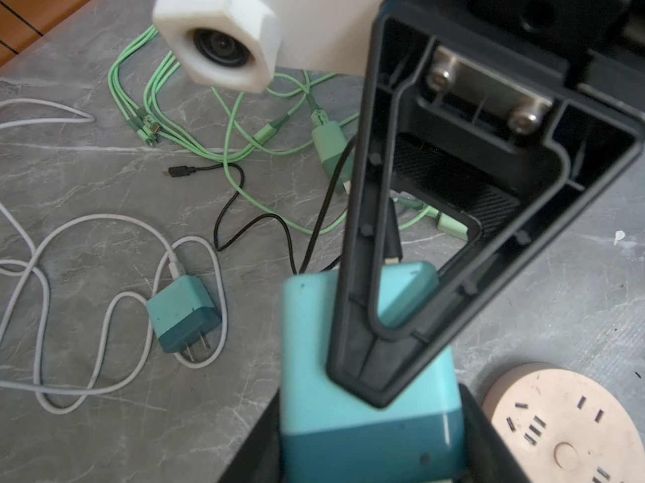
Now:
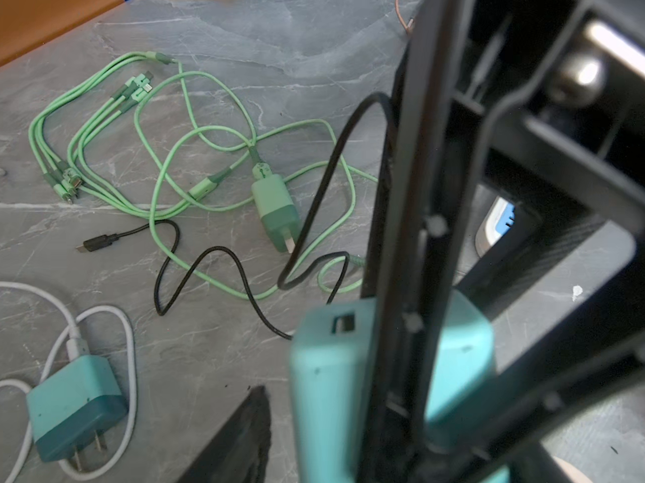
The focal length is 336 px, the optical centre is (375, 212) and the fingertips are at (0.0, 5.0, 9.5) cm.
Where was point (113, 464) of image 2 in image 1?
[214, 358]
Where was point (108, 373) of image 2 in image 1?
[203, 290]
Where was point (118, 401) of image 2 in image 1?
[213, 312]
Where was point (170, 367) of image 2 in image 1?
[251, 288]
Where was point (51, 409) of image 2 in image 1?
[165, 314]
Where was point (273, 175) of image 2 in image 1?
[330, 122]
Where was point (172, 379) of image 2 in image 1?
[253, 297]
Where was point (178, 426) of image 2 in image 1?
[261, 333]
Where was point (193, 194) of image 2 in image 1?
[258, 139]
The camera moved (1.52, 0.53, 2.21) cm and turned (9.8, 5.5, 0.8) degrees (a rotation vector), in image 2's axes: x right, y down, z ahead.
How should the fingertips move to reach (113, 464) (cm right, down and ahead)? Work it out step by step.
Match in image 1: (214, 358)
Lens distortion: small
Corrected for the turn = (214, 358) rotated by (-9.8, -5.5, -0.8) degrees = (156, 447)
Disparity in x = 156 - 113 = 43 px
Pixels from centre = 156 - 375 = -219 px
Depth = (focal length * move right - pixels from centre * move ahead) / disparity = (336 * 1.52 - (-219) * 2.21) / 43 = (510.72 - (-483.99)) / 43 = 994.71 / 43 = 23.1 cm
Right of the camera ≈ -18.1 cm
Down from the camera ≈ 16.3 cm
Offset = (right, down, depth) - fingertips = (-18.1, 16.3, 23.1) - (0.0, 5.0, 9.5) = (-18.1, 11.3, 13.6) cm
Is that point where the fingertips would close? no
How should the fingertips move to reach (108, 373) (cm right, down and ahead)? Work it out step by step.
Match in image 1: (203, 290)
Lens distortion: small
Corrected for the turn = (203, 290) rotated by (-9.8, -5.5, -0.8) degrees = (150, 364)
Disparity in x = 150 - 108 = 42 px
Pixels from centre = 150 - 375 = -225 px
Depth = (focal length * move right - pixels from centre * move ahead) / disparity = (336 * 1.52 - (-225) * 2.21) / 42 = (510.72 - (-497.25)) / 42 = 1007.97 / 42 = 24.0 cm
Right of the camera ≈ -19.1 cm
Down from the camera ≈ 10.8 cm
Offset = (right, down, depth) - fingertips = (-19.1, 10.8, 24.0) - (0.0, 5.0, 9.5) = (-19.1, 5.8, 14.5) cm
Is that point where the fingertips would close? no
